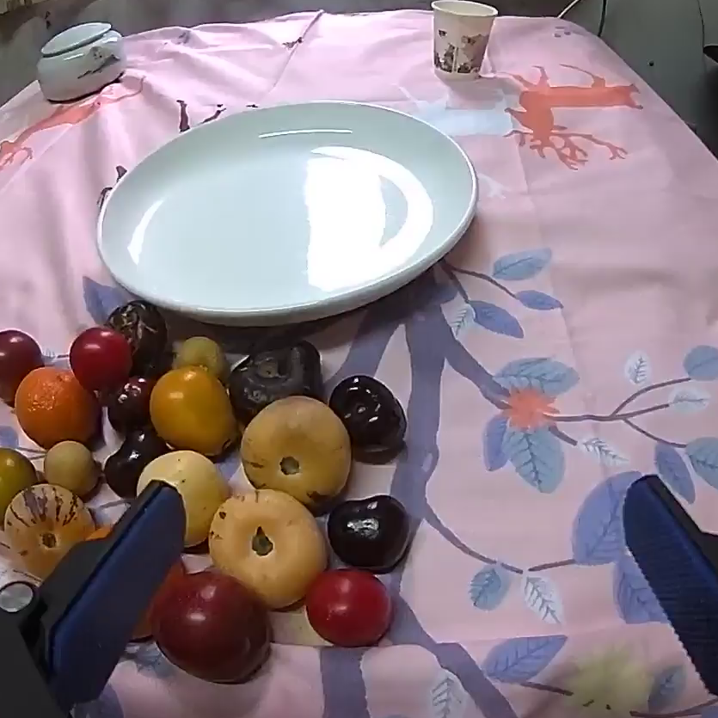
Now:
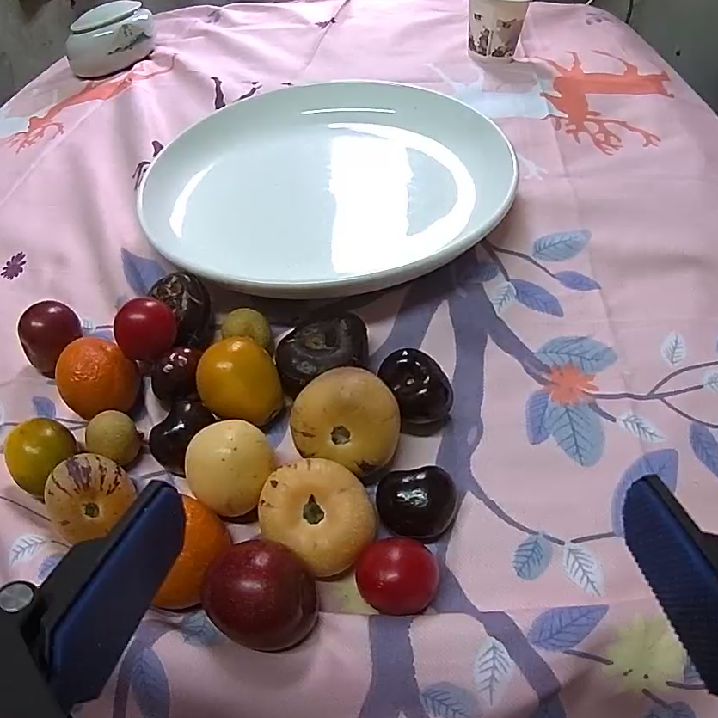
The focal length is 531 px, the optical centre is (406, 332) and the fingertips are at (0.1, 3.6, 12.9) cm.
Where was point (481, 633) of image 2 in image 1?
[434, 665]
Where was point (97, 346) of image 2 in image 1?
[54, 376]
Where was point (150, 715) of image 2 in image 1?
out of view
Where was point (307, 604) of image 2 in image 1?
[255, 636]
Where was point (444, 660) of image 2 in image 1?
[396, 693]
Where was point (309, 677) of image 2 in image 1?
[261, 708]
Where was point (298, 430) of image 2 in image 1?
[248, 461]
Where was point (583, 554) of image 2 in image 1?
[542, 582]
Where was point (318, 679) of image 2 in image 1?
[270, 710]
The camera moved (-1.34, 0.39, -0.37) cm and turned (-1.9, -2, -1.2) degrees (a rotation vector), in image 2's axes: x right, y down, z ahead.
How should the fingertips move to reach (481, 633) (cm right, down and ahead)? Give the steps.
Same point in image 1: (434, 665)
Lens distortion: too large to triangulate
Depth by eye ≈ 16.3 cm
Right of the camera ≈ 2.6 cm
Down from the camera ≈ 10.5 cm
Offset = (right, down, depth) - fingertips = (2.6, 10.5, 16.3) - (0.1, 3.6, 12.9) = (2.5, 6.9, 3.4) cm
Would closing now pinch that exact spot? no
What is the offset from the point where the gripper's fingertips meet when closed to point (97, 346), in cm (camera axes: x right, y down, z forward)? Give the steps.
Same point in image 1: (54, 376)
Lens distortion: too large to triangulate
Depth by eye ≈ 22.9 cm
Right of the camera ≈ -15.2 cm
Down from the camera ≈ 0.6 cm
Offset = (right, down, depth) - fingertips = (-15.2, 0.6, 22.9) - (0.1, 3.6, 12.9) = (-15.3, -3.0, 10.0) cm
Would closing now pinch that exact spot? no
